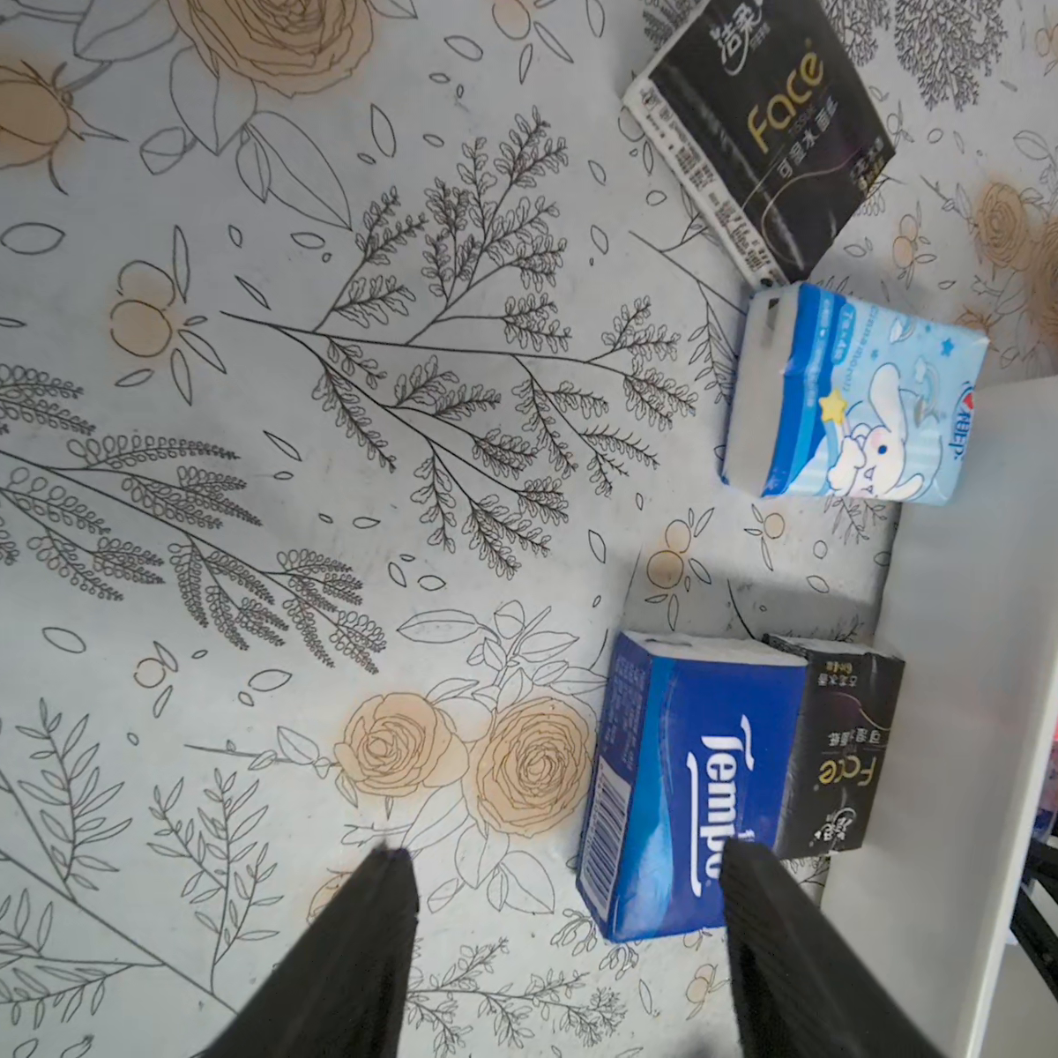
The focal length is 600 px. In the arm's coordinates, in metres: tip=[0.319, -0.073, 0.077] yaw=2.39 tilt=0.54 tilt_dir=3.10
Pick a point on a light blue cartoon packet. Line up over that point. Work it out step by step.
Light blue cartoon packet: pixel (856, 380)
Where the gripper would land: (450, 705)
Offset right in the image: about 0.105 m
Offset up in the image: about 0.079 m
Image right, in the arm's axes = (cos(yaw), sin(yaw)) = (cos(2.39), sin(2.39)) = (-0.731, 0.683)
Image up, in the arm's axes = (-sin(yaw), cos(yaw)) = (-0.683, -0.731)
Move = offset right * image right + offset up * image up = 0.105 * (-0.731, 0.683) + 0.079 * (-0.683, -0.731) = (-0.131, 0.014) m
New position = tip + move = (0.319, -0.073) + (-0.131, 0.014) = (0.188, -0.059) m
Distance to move = sqrt((-0.131)^2 + 0.014^2) = 0.132 m
Lined up before moving (within 0.02 m)? 0.132 >= 0.02, so no
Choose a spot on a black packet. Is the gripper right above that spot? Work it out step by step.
Black packet: pixel (750, 100)
Where the gripper would land: (450, 705)
Offset right in the image: about 0.069 m
Offset up in the image: about 0.140 m
Image right, in the arm's axes = (cos(yaw), sin(yaw)) = (cos(2.39), sin(2.39)) = (-0.731, 0.683)
Image up, in the arm's axes = (-sin(yaw), cos(yaw)) = (-0.683, -0.731)
Move = offset right * image right + offset up * image up = 0.069 * (-0.731, 0.683) + 0.140 * (-0.683, -0.731) = (-0.146, -0.055) m
New position = tip + move = (0.319, -0.073) + (-0.146, -0.055) = (0.173, -0.128) m
Distance to move = sqrt((-0.146)^2 + (-0.055)^2) = 0.156 m
Lined up (within 0.02 m)? 0.156 >= 0.02, so no
